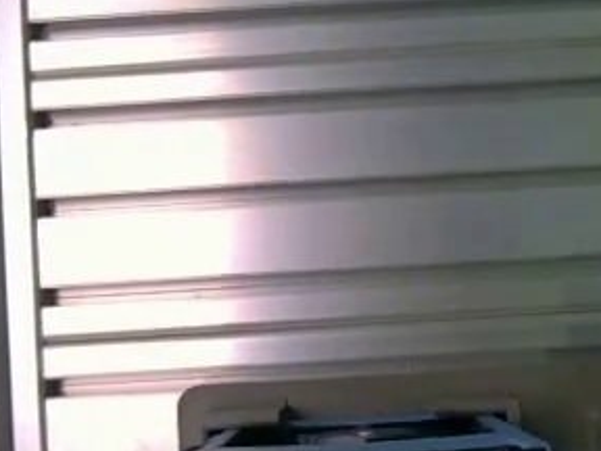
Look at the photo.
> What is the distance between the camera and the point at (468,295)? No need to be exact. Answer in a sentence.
The estimated depth of the point at (468,295) from the camera is 14 inches.
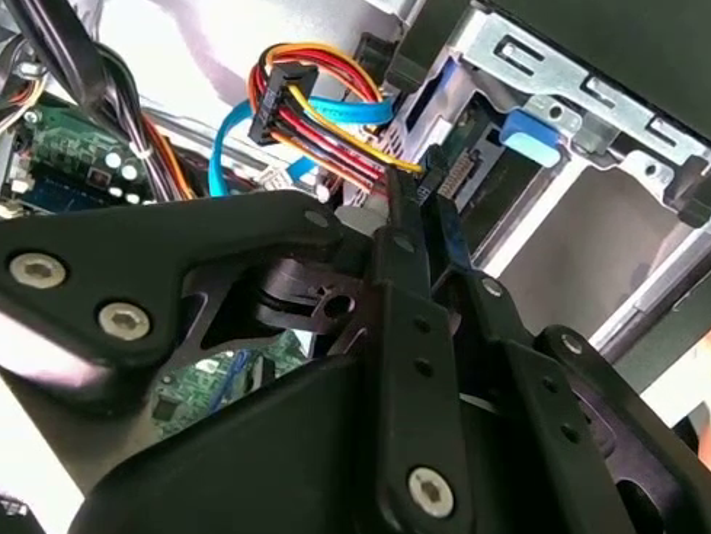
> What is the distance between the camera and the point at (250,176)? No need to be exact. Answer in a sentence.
The estimated depth of the point at (250,176) from the camera is 13 inches.
